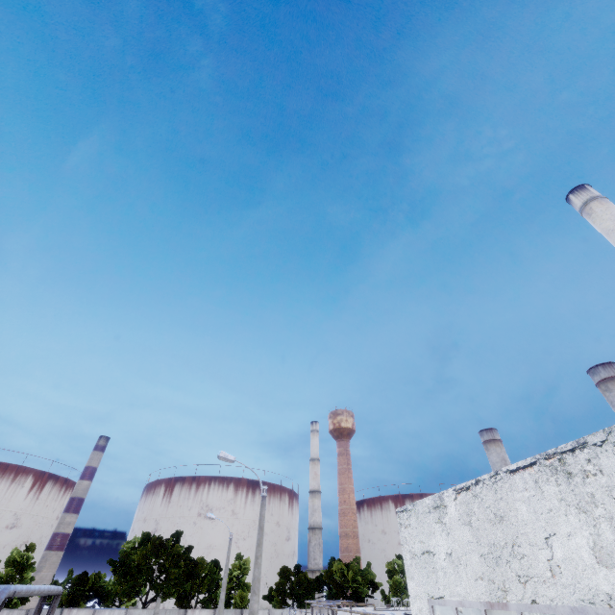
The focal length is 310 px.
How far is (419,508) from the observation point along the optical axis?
11836 mm

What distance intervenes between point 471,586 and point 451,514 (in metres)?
1.78

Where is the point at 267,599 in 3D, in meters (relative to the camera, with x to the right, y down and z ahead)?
(-4.92, 36.01, 37.97)

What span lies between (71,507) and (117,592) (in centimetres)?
6004

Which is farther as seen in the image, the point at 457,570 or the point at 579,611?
the point at 457,570

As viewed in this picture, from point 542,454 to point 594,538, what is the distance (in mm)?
1749

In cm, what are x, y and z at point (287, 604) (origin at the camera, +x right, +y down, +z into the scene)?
(-242, 3660, 3784)

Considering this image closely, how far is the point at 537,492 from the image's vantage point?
25.2ft

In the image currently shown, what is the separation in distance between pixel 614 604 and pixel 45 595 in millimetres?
37566

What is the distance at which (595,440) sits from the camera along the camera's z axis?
6.70 m

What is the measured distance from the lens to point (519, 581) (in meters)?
7.69

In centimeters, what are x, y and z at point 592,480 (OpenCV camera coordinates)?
(612, 373, 661)

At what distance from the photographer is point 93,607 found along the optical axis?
33312mm

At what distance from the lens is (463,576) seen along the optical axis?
9312 millimetres

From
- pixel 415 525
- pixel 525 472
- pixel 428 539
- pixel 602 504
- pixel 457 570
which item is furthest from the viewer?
pixel 415 525

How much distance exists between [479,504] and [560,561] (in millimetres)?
2393

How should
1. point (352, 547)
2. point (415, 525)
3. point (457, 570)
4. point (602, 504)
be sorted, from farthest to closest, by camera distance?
point (352, 547) > point (415, 525) > point (457, 570) > point (602, 504)

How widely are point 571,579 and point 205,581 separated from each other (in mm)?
46051

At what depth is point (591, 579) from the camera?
6.30 meters

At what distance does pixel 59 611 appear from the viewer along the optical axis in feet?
97.7

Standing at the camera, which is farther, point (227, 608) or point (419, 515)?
point (227, 608)

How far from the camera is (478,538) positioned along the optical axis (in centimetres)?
907
